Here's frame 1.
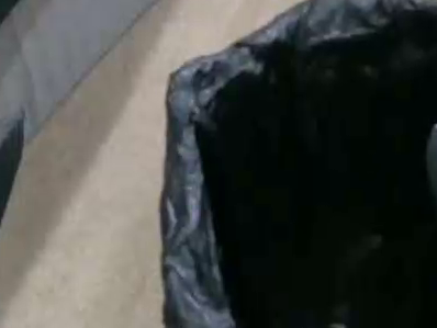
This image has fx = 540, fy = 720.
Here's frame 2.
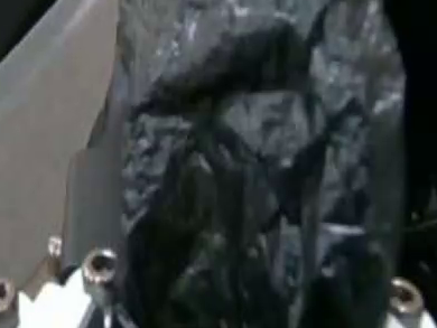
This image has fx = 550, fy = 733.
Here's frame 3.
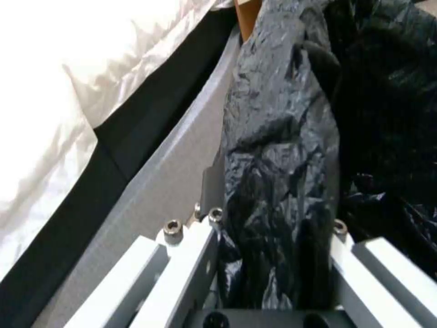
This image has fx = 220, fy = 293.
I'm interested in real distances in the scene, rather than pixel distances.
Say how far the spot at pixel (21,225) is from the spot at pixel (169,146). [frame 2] about 53.8 centimetres
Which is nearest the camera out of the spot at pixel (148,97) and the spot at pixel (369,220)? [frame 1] the spot at pixel (369,220)
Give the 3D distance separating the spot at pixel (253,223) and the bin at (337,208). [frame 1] about 7.9 centimetres
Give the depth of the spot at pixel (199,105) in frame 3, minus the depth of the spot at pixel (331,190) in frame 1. 25.5 centimetres
